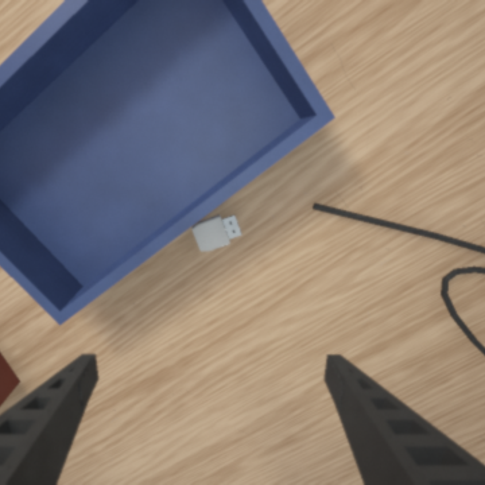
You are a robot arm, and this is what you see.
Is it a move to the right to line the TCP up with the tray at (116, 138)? nope
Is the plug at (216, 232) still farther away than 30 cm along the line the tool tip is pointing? nope
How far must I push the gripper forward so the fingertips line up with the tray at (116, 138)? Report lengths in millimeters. approximately 115 mm
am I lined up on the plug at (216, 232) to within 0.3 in nope
